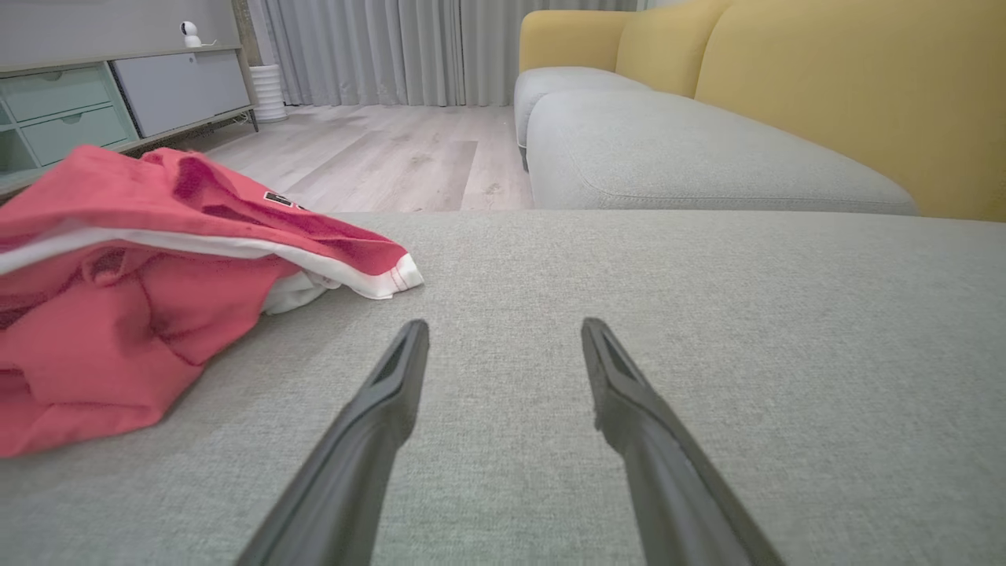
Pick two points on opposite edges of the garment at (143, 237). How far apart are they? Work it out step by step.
True size ≈ 12.9 cm
Endpoints: (96, 147), (208, 360)
Size in the image = √((208 − 96)² + (360 − 147)²) = 241 px
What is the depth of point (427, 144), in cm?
219.1
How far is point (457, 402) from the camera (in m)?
0.181
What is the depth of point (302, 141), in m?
2.231
